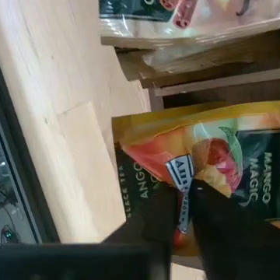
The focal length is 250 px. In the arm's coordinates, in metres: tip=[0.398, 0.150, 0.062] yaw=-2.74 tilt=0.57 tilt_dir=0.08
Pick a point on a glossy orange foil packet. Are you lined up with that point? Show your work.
Glossy orange foil packet: at (217, 175)
Going straight down, the gripper lands at: (224, 156)
Error right in the picture ~ 0.016 m (measured in the arm's xy plane; from this camera angle, the point appears left of the landing spot)
Error up in the picture ~ 0.007 m (measured in the arm's xy plane; from this camera angle, the point appears below the landing spot)
Picture right, in the arm's axes = (cos(yaw), sin(yaw)) = (cos(-2.74), sin(-2.74)) = (-0.920, -0.391)
Picture up, in the arm's axes = (-sin(yaw), cos(yaw)) = (0.391, -0.920)
Move = error right * picture right + error up * picture up = 0.016 * (-0.920, -0.391) + 0.007 * (0.391, -0.920) = (-0.012, -0.013) m
Goal = tip + move = (0.398, 0.150) + (-0.012, -0.013) = (0.386, 0.137) m
Length of the move = sqrt((-0.012)**2 + (-0.013)**2) = 0.018 m
Lined up (within 0.02 m)? 0.018 < 0.02, so yes
